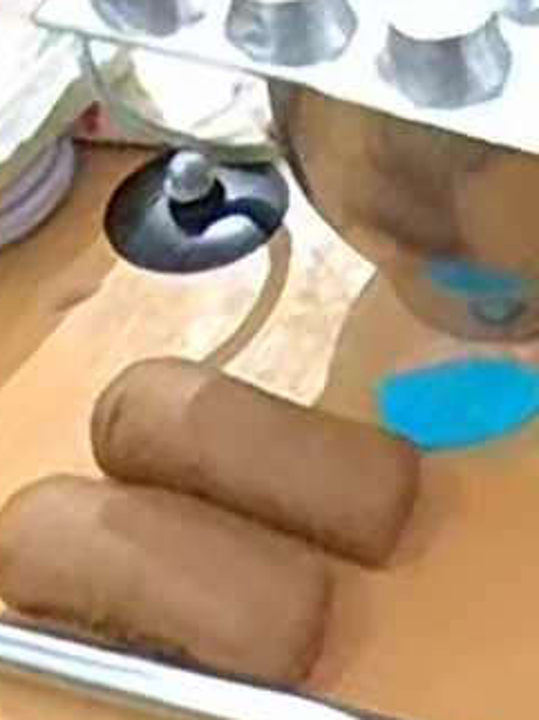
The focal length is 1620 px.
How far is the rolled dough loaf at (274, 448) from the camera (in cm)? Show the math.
Edge pixels: (95, 401), (412, 510)
Actual size ≈ 16.0 cm
Size in pixels = √((412 - 95)² + (510 - 401)²) = 335 px
Depth = focal length × actual size / size in pixels = 1620 × 16.0 / 335 = 77.4 cm
